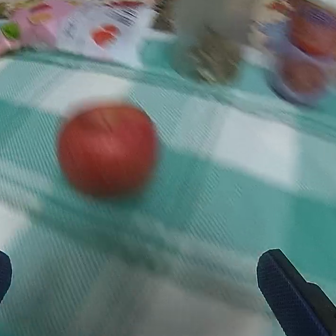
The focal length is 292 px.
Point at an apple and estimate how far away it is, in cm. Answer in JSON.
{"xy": [107, 150], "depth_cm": 16.5}
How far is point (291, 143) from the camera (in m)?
0.23
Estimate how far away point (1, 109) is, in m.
0.28
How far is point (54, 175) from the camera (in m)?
0.22
